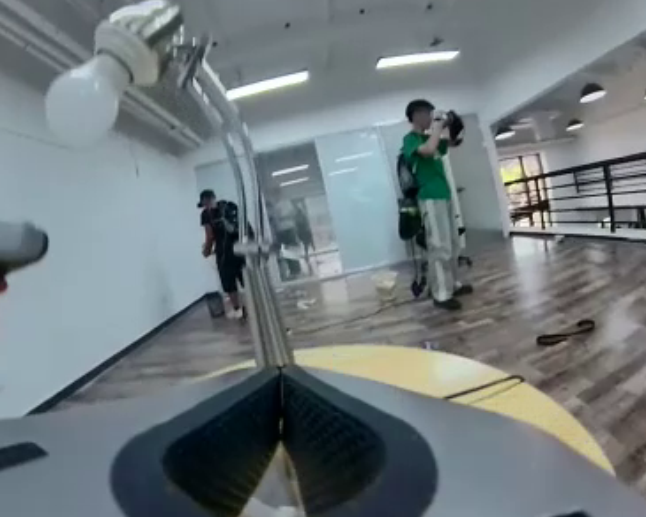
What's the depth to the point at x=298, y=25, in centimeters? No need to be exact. 304 cm
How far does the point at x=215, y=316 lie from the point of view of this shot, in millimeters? 3375 mm
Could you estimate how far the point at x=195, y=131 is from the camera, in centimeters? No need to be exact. 417 cm
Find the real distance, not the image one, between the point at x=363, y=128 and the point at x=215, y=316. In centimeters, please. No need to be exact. 386 cm
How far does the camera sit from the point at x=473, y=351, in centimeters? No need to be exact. 162 cm
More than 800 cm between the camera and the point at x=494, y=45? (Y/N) N
